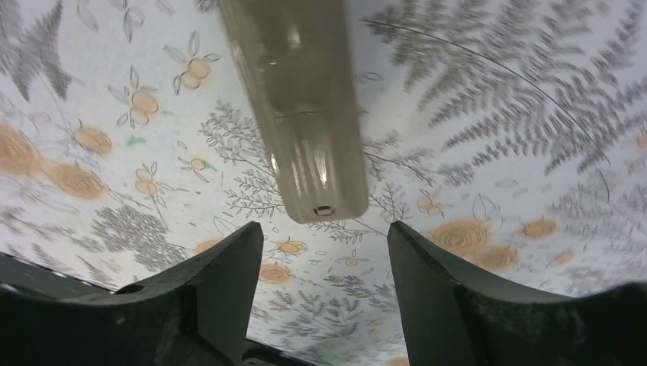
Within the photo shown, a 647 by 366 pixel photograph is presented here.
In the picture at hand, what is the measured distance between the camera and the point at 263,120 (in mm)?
155

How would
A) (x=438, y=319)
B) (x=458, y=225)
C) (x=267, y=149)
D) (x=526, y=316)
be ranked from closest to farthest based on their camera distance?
(x=526, y=316), (x=438, y=319), (x=267, y=149), (x=458, y=225)

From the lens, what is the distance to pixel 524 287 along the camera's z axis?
2.99 inches

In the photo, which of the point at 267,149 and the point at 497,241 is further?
the point at 497,241

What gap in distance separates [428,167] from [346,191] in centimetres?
5.3

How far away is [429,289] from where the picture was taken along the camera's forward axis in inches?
3.44

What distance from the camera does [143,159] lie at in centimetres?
19.2

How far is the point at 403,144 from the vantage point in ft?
0.599

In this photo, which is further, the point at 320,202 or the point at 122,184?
the point at 122,184

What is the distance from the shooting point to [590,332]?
0.038 metres

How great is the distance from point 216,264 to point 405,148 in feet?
0.415

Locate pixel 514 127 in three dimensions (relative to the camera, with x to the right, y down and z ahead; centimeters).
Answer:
(10.0, -3.1, 17.4)

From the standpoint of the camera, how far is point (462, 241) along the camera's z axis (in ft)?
0.774

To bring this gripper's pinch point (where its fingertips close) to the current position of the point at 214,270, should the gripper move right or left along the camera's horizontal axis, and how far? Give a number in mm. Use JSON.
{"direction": "left", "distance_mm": 29}

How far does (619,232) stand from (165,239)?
322 millimetres

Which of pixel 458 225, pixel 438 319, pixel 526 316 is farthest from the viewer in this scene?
pixel 458 225

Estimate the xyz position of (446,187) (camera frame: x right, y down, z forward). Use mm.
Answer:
(74, 0, 203)

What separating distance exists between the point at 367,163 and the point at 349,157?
29 millimetres

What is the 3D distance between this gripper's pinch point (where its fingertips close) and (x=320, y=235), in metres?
0.086

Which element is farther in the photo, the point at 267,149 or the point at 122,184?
the point at 122,184

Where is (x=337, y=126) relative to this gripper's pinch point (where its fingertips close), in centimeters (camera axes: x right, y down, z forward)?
(0.6, -4.6, 0.2)

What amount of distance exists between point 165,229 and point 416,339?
0.194 metres

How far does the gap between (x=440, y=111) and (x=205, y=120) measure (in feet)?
0.403

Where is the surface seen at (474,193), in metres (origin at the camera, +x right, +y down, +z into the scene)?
(0.092, 0.004, 0.205)

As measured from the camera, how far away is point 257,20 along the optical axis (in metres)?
0.123

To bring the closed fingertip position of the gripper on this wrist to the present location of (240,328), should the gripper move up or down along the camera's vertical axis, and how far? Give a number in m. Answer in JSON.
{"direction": "down", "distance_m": 0.029}

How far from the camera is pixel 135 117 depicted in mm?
174
